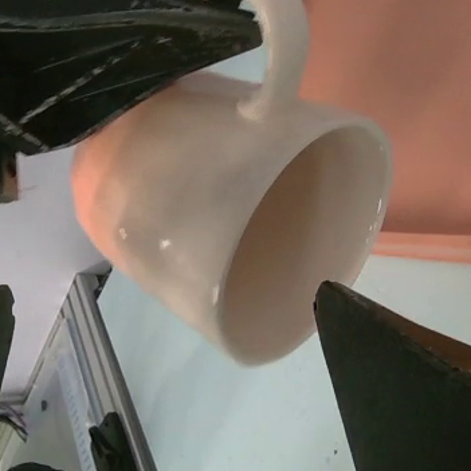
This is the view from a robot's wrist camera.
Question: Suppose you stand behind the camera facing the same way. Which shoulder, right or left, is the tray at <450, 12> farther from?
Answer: Left.

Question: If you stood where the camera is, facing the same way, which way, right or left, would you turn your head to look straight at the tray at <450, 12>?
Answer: Right.

